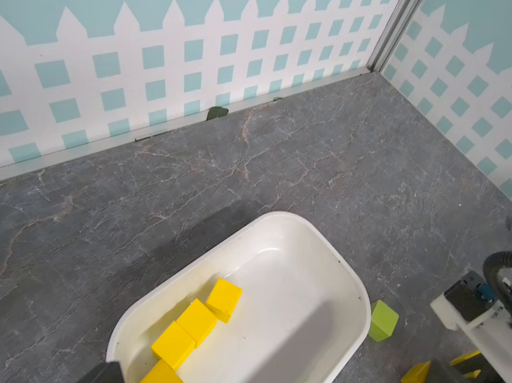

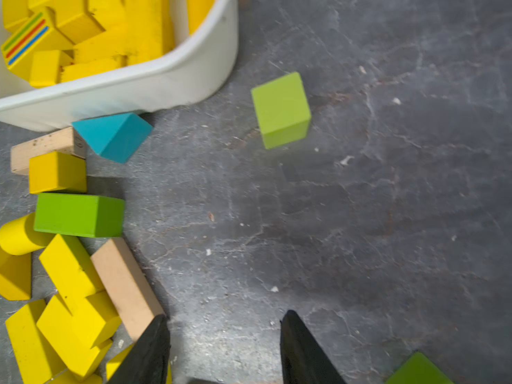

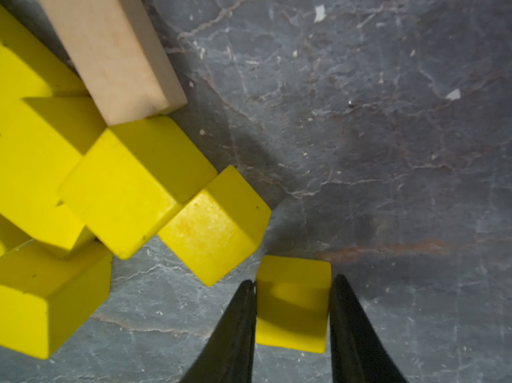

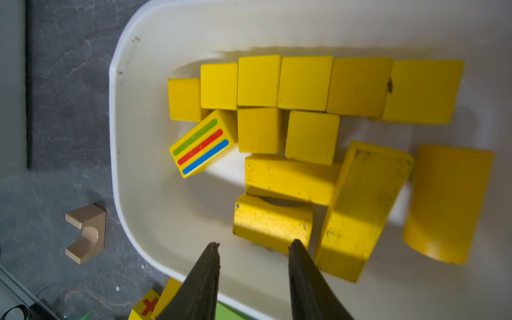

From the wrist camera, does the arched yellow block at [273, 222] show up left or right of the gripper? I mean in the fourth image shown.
right
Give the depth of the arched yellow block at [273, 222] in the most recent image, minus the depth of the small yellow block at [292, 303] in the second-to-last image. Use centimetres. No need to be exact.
4
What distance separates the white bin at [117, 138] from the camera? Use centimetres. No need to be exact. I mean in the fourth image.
13
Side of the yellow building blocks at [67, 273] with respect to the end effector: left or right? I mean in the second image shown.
left
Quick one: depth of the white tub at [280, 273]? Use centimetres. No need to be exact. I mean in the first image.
40
